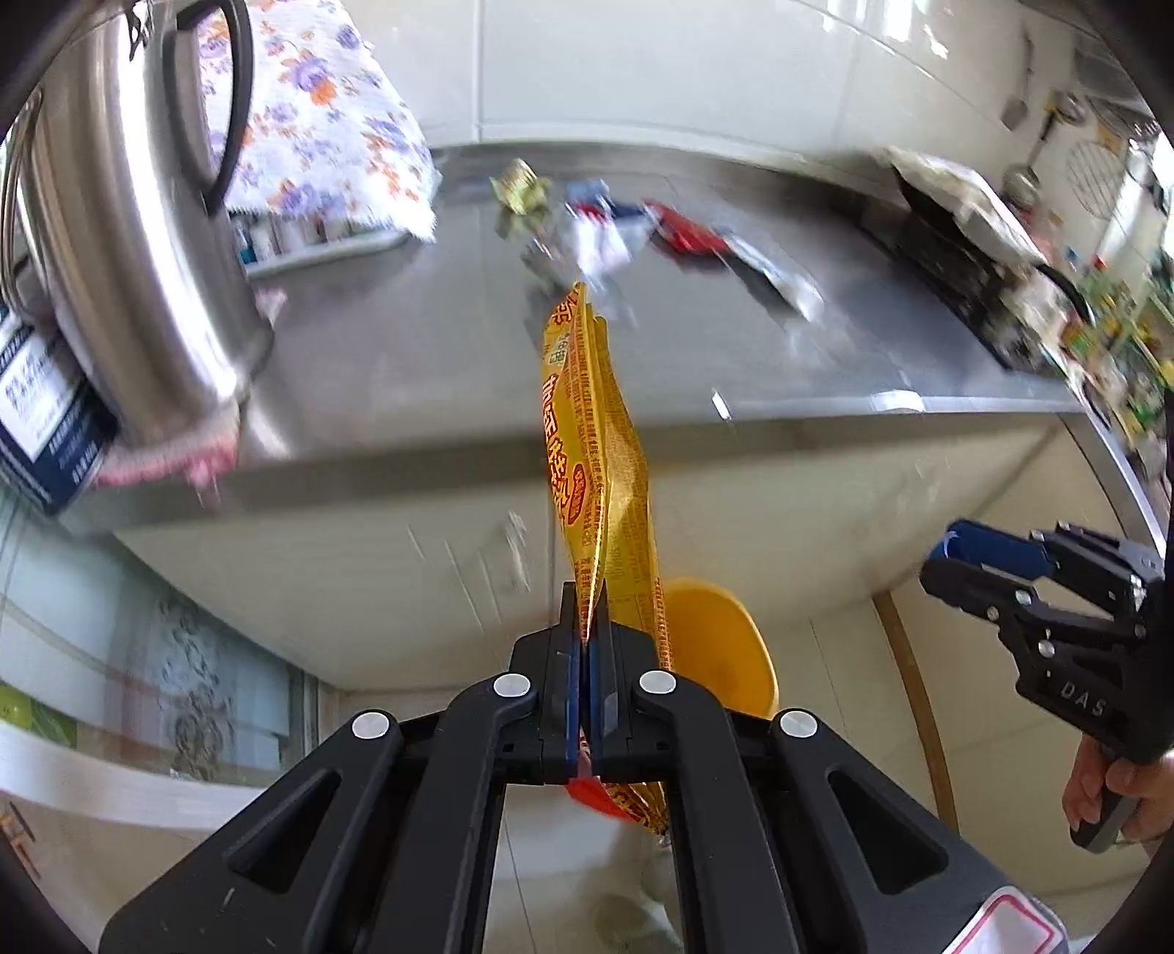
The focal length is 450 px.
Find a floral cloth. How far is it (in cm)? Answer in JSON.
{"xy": [336, 147], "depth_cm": 29.9}
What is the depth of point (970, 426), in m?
0.326
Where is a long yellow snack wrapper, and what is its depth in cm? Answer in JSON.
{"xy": [596, 465], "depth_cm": 12.3}
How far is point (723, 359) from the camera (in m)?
0.281
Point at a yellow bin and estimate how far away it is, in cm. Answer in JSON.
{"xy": [719, 650], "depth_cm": 53.1}
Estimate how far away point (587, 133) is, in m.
0.508
